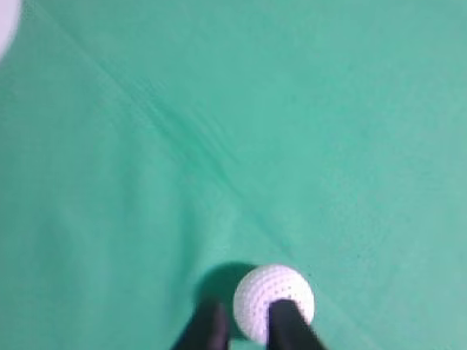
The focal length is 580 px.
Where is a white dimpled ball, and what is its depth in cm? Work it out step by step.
Position in the image: (271, 283)
Edge pixels: (235, 317), (308, 284)
Apparent size = sqrt((308 - 235)**2 + (317 - 284)**2) = 80 px
Actual size ~ 4.0 cm
Depth = focal length * actual size / apparent size = 580 * 4.0 / 80 = 29.0 cm
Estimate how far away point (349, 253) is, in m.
0.315
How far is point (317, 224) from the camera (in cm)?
32.0
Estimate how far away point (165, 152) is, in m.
0.334
